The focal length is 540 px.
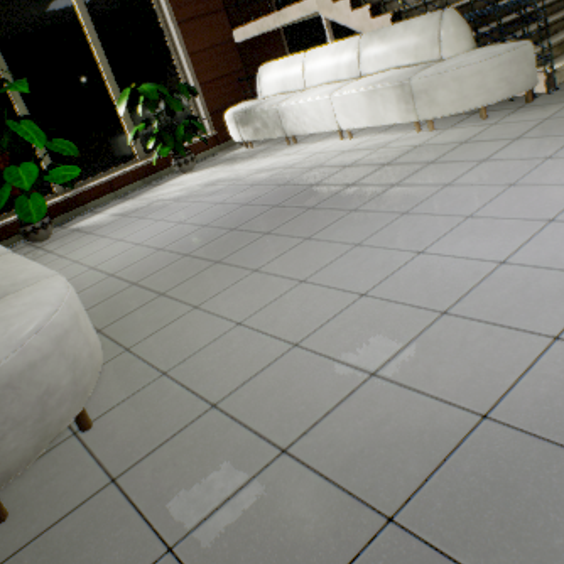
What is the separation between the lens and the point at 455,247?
10.1ft

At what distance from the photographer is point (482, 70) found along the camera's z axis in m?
5.13

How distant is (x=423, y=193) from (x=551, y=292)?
1778 millimetres

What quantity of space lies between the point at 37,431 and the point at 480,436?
5.47 ft

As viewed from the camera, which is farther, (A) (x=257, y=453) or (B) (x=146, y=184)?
(B) (x=146, y=184)

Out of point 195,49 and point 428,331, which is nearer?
point 428,331

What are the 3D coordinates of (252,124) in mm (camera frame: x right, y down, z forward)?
(-445, -2345, 7794)

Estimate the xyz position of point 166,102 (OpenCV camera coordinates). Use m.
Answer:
(-1.64, -2.55, 7.39)

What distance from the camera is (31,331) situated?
2246 mm

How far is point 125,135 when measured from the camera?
26.8ft

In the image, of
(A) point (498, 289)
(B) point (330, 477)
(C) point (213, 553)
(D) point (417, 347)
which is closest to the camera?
(C) point (213, 553)

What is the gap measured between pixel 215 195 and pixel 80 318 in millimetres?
3732

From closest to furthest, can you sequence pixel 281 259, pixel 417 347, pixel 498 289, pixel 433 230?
1. pixel 417 347
2. pixel 498 289
3. pixel 433 230
4. pixel 281 259

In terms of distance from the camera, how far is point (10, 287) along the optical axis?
2858 millimetres

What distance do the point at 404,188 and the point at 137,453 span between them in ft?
9.56

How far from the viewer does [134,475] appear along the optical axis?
2.17 meters

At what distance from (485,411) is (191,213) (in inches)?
169

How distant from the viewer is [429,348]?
7.59 ft

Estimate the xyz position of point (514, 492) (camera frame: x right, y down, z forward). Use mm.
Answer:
(651, 585, 1604)

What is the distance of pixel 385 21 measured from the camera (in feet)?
21.6

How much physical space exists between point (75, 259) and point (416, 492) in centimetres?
465

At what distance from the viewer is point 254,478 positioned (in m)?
1.96

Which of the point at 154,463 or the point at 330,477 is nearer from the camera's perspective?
the point at 330,477
